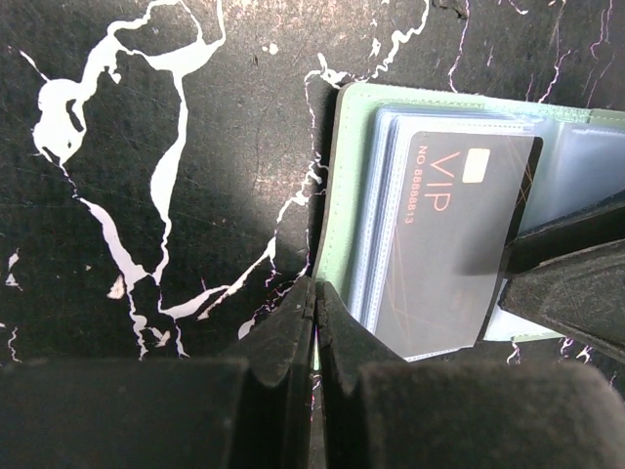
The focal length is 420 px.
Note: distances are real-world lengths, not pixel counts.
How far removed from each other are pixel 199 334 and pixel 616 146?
173 mm

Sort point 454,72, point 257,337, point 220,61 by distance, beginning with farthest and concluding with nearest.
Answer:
point 454,72
point 220,61
point 257,337

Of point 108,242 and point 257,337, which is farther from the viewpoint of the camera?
point 108,242

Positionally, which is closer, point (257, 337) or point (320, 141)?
point (257, 337)

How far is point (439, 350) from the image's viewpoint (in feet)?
0.54

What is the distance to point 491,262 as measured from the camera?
157mm

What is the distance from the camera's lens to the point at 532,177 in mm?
149

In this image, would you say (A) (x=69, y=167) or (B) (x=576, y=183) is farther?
(B) (x=576, y=183)

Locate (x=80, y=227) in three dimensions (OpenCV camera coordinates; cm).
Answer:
(-6.4, -0.2, 11.7)

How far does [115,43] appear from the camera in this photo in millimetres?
104

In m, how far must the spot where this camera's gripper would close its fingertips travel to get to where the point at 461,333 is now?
0.06

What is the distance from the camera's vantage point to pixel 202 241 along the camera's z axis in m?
0.13

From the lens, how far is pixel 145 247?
125mm

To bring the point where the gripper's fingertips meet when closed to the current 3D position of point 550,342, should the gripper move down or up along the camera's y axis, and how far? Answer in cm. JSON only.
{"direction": "down", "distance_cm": 3.8}

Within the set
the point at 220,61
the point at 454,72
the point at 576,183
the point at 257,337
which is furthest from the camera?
the point at 576,183

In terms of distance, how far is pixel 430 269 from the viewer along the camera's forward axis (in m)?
0.15

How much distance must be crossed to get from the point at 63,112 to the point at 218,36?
0.04m

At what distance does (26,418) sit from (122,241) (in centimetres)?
9.8

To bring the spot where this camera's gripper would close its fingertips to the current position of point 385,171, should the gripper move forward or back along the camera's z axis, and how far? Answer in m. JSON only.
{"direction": "back", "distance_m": 0.020}

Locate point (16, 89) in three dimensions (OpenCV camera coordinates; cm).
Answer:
(-7.0, -3.4, 10.0)

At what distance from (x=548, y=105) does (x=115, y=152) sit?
14.6cm

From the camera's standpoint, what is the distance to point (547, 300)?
0.435 ft

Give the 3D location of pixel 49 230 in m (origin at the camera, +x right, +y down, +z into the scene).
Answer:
(-0.071, -0.001, 0.114)

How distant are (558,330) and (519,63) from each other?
3.65 inches

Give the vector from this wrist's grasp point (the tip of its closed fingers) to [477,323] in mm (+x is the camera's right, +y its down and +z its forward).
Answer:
(65, 17, 18)

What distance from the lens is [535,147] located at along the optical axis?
0.14 m
